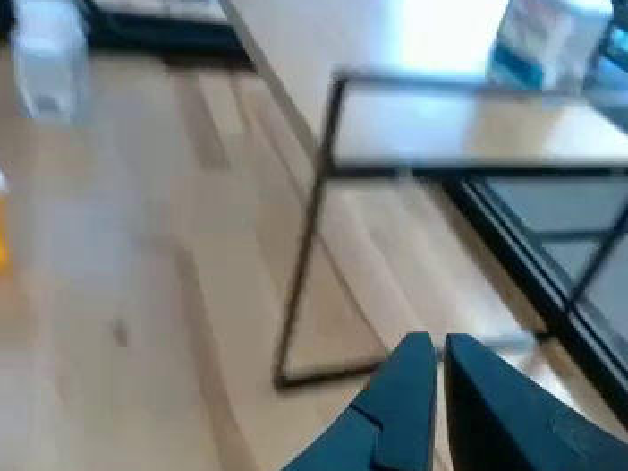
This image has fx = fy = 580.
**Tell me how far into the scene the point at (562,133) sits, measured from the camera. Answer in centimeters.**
about 29.9 centimeters

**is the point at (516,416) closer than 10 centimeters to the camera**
yep

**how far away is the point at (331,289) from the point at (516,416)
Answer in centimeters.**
about 32.2 centimeters

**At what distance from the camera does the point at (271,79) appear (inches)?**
about 11.5 inches

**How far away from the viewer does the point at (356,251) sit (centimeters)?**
about 42.6 centimeters

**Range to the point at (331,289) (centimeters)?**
about 39.0 centimeters

